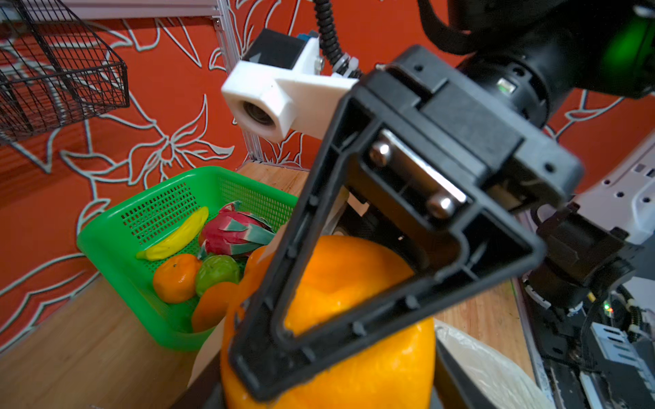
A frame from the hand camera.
Input: the surface at <229, 377> or the surface at <136, 240> nearer to camera
Output: the surface at <229, 377>
Input: What depth does the camera see the surface at <481, 144> at? A rough figure will do.
Output: about 6 centimetres
Input: please estimate depth for the surface at <220, 18>
A rough figure will do.
Output: about 59 centimetres
Input: Now determine: the surface at <126, 166> or the surface at <231, 147>, which is farther from the camera?
Output: the surface at <231, 147>
Input: How far does the surface at <191, 114> lie from the point of view of this shot? A rough figure will do.
Output: about 59 centimetres
Input: Next, the distance between the surface at <231, 147> and the surface at <229, 377>. A rough figure will do.
Output: about 76 centimetres
Input: How far do you reckon the surface at <481, 144> is from the surface at <191, 114>? A rough figure will do.
Output: about 70 centimetres
